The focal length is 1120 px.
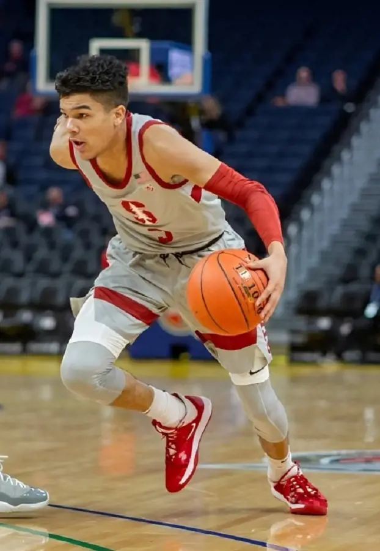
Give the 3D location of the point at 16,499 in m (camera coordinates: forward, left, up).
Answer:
(4.19, 0.65, -0.84)

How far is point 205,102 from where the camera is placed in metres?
14.5

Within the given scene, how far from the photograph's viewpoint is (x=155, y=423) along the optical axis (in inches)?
174

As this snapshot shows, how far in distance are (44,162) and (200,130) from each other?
3.25m

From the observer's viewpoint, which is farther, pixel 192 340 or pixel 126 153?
pixel 192 340

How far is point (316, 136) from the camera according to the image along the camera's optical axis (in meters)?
15.2

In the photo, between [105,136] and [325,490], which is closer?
[105,136]

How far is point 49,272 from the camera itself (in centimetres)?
1346

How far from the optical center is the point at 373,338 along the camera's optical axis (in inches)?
482

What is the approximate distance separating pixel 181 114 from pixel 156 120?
922 centimetres

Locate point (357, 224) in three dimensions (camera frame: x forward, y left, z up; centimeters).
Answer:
(1432, -214, 65)

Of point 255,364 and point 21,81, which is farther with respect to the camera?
point 21,81

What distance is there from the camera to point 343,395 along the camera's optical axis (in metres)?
9.03

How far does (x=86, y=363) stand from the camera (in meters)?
4.03

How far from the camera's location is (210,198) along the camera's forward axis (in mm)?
4340

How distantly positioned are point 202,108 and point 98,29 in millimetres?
2569

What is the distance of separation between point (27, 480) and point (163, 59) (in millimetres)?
7346

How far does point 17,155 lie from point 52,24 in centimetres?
396

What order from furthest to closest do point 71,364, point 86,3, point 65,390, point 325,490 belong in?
point 86,3, point 65,390, point 325,490, point 71,364

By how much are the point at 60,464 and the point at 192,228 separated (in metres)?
1.72

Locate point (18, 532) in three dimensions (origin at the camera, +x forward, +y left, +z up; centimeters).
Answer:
(393, 60, -90)

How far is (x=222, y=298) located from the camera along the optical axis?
3.77 metres

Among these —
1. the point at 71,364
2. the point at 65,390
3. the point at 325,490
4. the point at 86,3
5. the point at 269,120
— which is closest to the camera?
the point at 71,364
